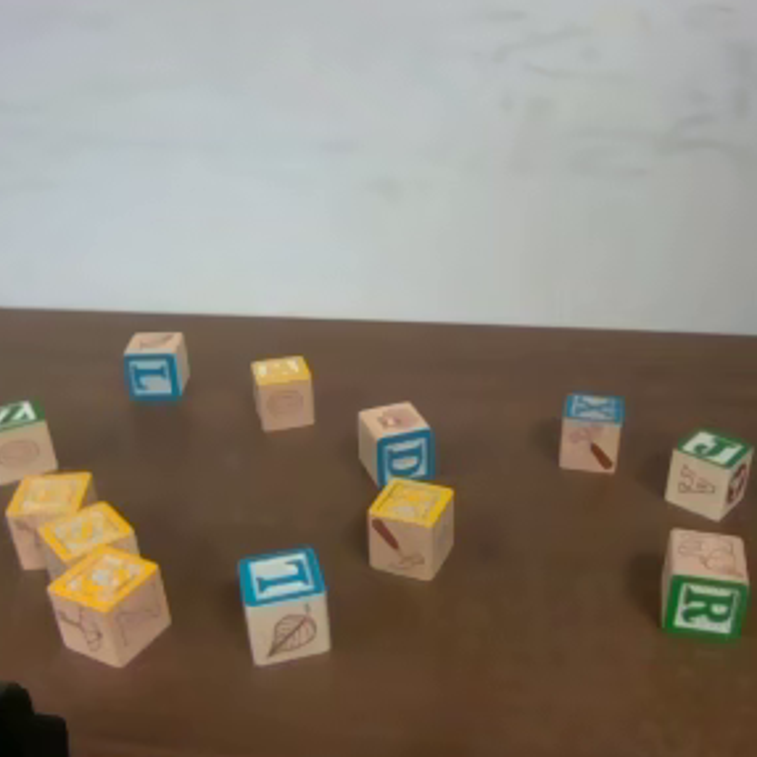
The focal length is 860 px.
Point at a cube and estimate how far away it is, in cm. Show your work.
Pixel: (283, 584)
Edges: (276, 551), (295, 658)
Size in the image = √((295 - 276)² + (658 - 551)²) = 109 px
True size ≈ 4.2 cm
Distance from the camera = focal length · true size / size in the image = 860 · 4.2 / 109 = 33.1 cm
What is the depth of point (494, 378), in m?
0.551
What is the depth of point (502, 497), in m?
0.436
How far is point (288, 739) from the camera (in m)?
0.302
